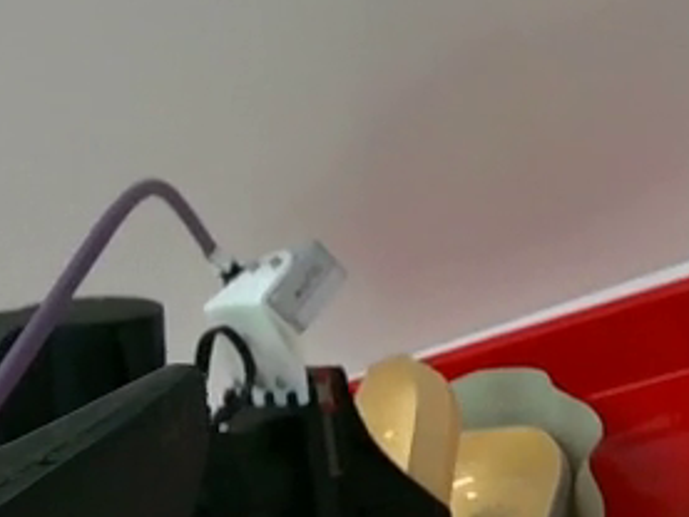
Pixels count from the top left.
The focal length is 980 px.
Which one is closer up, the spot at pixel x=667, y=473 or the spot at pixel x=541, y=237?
spot at pixel x=667, y=473
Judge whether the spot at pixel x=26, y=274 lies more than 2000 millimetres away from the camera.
No
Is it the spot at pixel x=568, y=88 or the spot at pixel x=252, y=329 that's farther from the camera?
spot at pixel x=568, y=88
